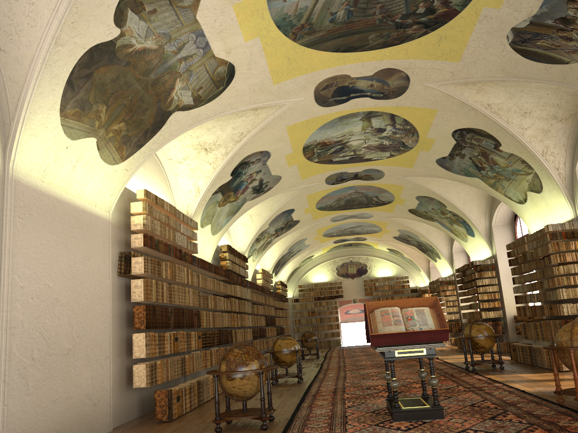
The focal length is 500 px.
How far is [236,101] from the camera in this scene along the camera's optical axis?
1159cm

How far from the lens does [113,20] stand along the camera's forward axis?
292 inches

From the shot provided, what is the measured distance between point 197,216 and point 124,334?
532 cm

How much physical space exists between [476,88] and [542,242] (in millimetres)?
4919

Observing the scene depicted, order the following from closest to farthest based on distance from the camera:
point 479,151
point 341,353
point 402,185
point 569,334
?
point 569,334, point 479,151, point 402,185, point 341,353

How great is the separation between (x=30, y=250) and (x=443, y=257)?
1011 inches

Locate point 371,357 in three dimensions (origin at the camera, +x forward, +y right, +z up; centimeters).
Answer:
(2285, 375, -600)

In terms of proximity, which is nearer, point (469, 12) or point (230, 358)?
point (230, 358)

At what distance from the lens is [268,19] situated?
9276 millimetres

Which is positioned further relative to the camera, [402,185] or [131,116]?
[402,185]

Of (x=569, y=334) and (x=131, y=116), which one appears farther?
(x=131, y=116)

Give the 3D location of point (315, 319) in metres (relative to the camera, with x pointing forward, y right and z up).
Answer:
(38.84, 2.08, -7.22)

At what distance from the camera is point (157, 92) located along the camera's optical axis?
9462mm

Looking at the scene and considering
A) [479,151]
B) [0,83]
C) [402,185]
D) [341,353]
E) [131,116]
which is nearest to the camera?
[0,83]

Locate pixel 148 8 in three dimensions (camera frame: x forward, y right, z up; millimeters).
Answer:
(7654, -2154, 3343)

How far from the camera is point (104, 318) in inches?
374

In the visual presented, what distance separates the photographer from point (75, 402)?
27.0ft

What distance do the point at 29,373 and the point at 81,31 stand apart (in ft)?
16.2

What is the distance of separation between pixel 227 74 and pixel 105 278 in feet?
15.8

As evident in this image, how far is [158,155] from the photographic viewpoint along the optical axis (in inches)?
535

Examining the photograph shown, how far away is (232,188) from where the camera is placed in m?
16.0

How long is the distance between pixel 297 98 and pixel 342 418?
25.4 ft

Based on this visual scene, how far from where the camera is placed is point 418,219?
26.2 m
